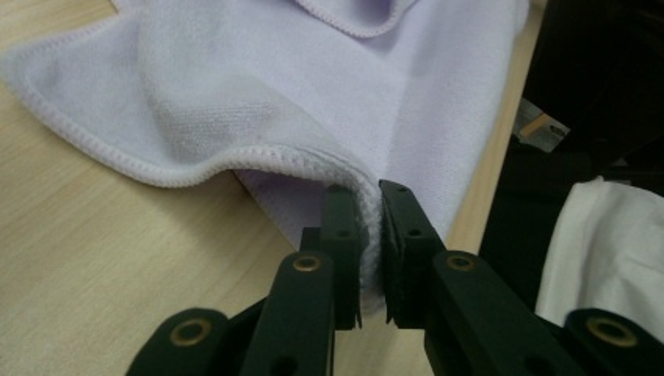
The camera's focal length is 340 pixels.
Q1. The point at (454, 359) closer than the point at (382, 151)? Return a boolean.
A1. true

Q2. I'd like to know which is nearer the camera: the point at (566, 39) or the point at (193, 130).
A2. The point at (193, 130) is the nearer one.

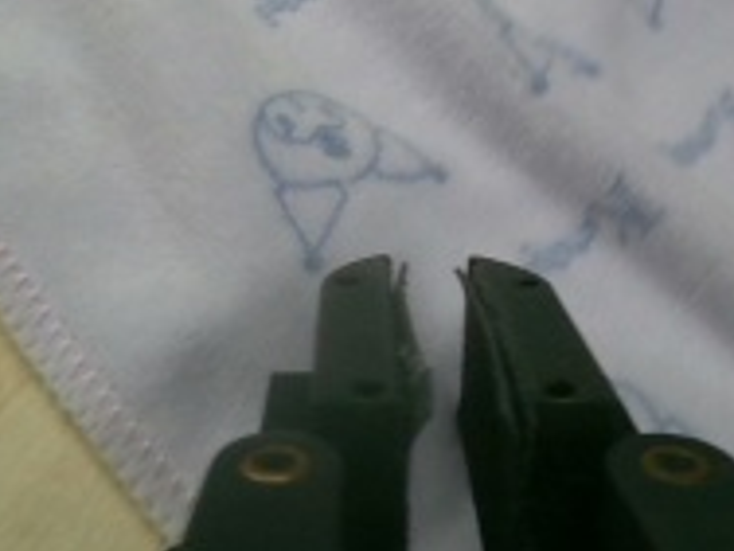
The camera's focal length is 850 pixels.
Q3. The point at (103, 255) closer than the point at (220, 463)? Return a boolean.
A3. false

Q4. I'd like to know which is nearer the camera: the point at (154, 326) or the point at (630, 173).
A4. The point at (154, 326) is the nearer one.

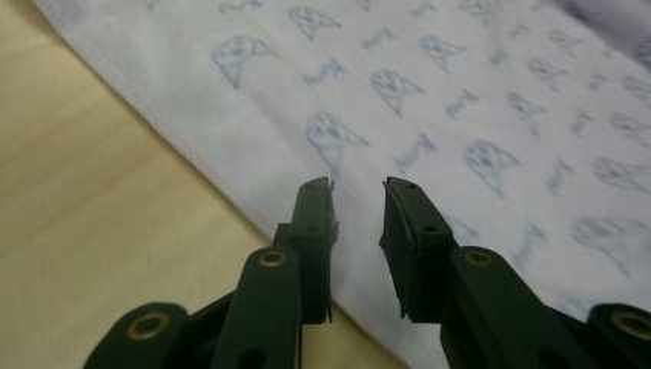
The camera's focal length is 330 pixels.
Q5. The point at (48, 208) closer than the point at (406, 82)? Return a boolean.
A5. true

Q6. I'd like to know which is nearer the camera: the point at (52, 146) or the point at (410, 219).
A6. The point at (410, 219) is the nearer one.

